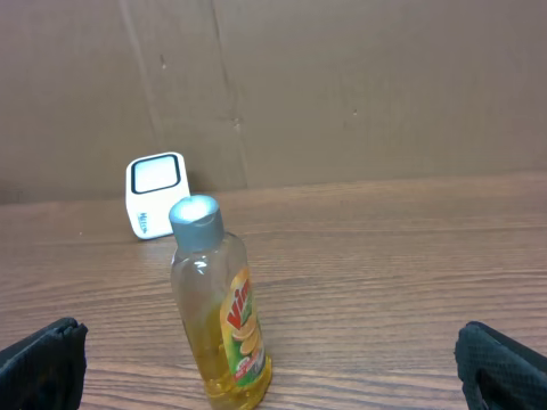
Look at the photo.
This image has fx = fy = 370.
straight-line distance pixel [222, 281] to pixel [168, 160] (mm): 392
pixel [222, 281] depth from viewpoint (mm): 232
greater camera distance (pixel [205, 264], pixel [501, 44]): pixel [501, 44]
